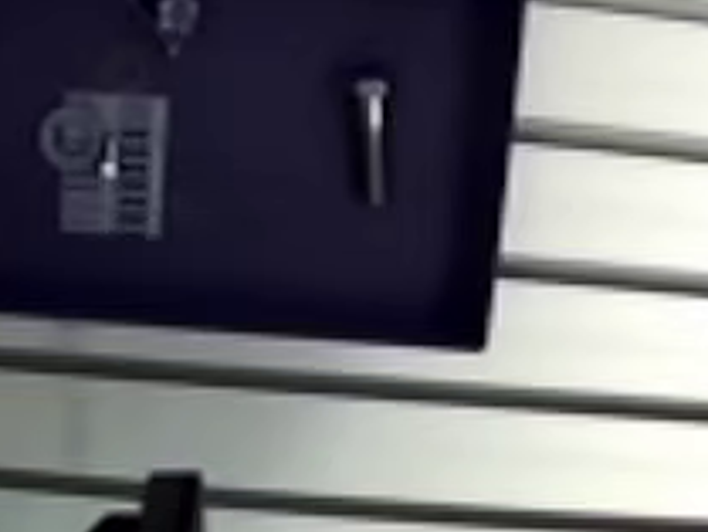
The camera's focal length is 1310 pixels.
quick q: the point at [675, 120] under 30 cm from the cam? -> No.
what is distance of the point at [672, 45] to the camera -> 44.7 cm.
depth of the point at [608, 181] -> 46.0 cm.
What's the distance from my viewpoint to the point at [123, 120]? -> 44.5 cm.
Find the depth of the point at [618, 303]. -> 47.3 cm.
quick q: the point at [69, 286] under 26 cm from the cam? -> No.
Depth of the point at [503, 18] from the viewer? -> 42.5 cm.
